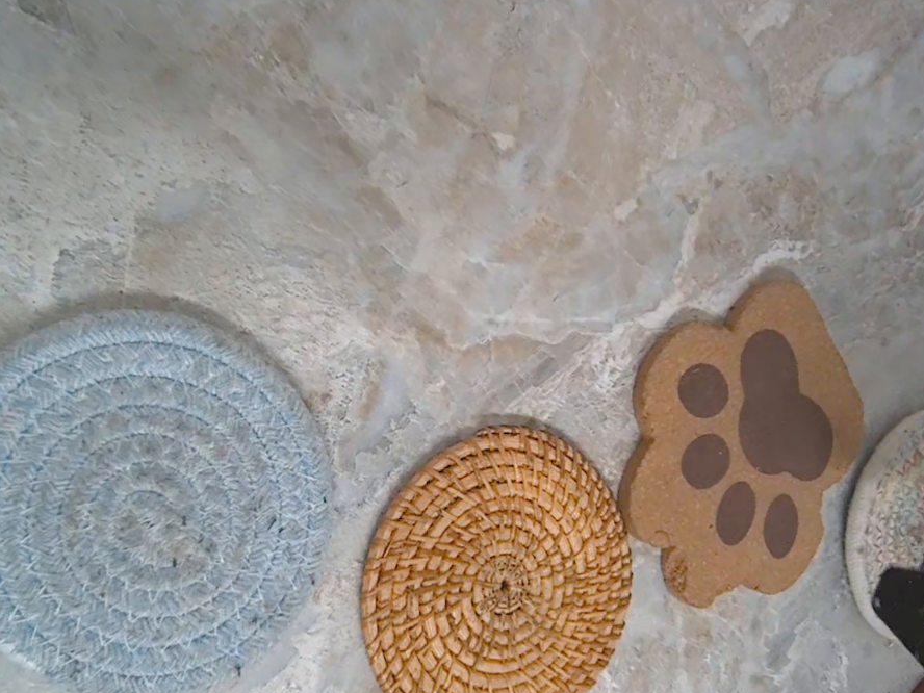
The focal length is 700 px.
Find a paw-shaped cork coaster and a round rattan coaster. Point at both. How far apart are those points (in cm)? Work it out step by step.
Paw-shaped cork coaster: pixel (750, 411), depth ≈ 27.9 cm
Round rattan coaster: pixel (493, 597), depth ≈ 24.4 cm
Offset across the image ≈ 12.3 cm
Depth offset = 27.9 − 24.4 = 3.5 cm
Distance = √(offset across the image² + depth offset²) = √(12.3² + 3.5²) = 12.8 cm
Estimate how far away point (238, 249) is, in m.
0.21
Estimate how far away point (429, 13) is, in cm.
22.1
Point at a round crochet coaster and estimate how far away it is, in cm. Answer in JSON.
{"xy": [132, 467], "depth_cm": 19.6}
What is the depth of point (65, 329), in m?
0.19
